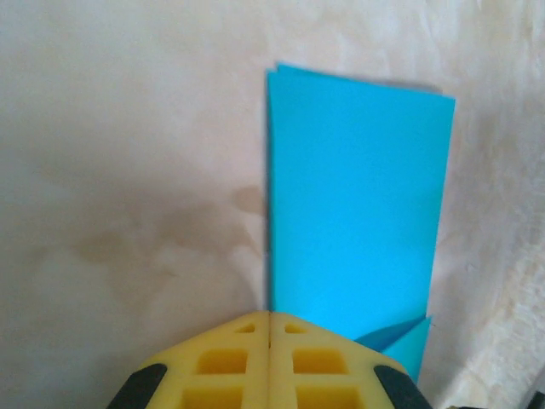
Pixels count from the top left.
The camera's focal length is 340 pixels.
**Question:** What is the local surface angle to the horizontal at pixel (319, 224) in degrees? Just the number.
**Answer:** 1

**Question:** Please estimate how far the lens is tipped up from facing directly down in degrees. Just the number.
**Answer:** 41

